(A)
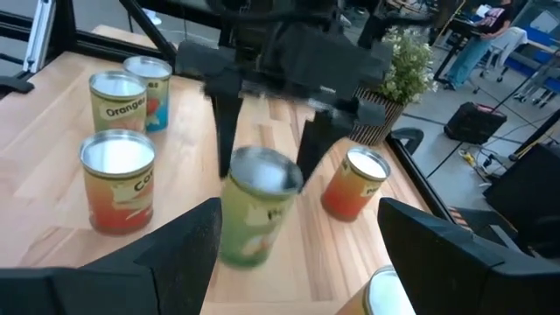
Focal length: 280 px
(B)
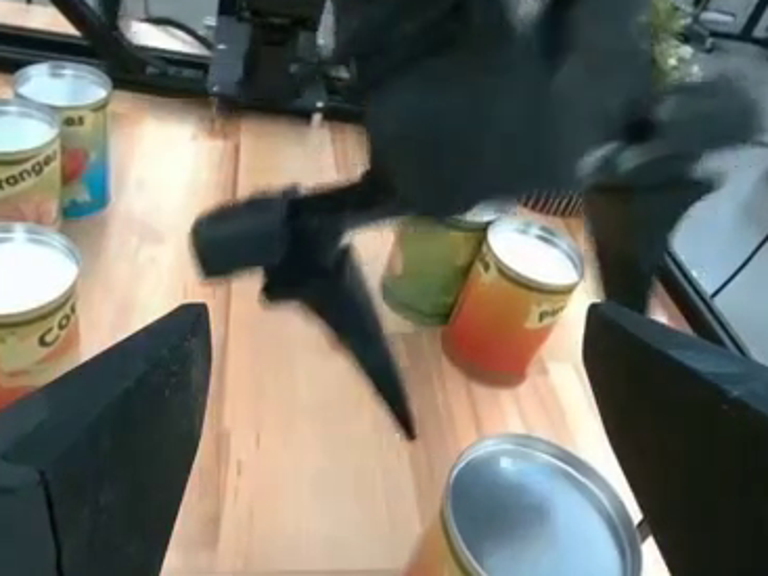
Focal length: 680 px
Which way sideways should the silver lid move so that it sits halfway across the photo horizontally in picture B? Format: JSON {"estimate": "right"}
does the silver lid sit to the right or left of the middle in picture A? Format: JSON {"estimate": "left"}
